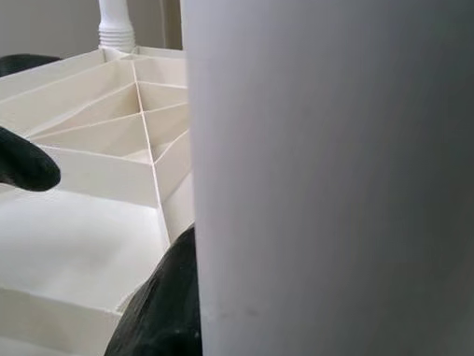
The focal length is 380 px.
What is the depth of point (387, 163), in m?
0.050
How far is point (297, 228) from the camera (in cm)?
5.5
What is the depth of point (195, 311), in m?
0.063
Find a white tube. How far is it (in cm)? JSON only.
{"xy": [116, 31], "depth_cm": 53.6}
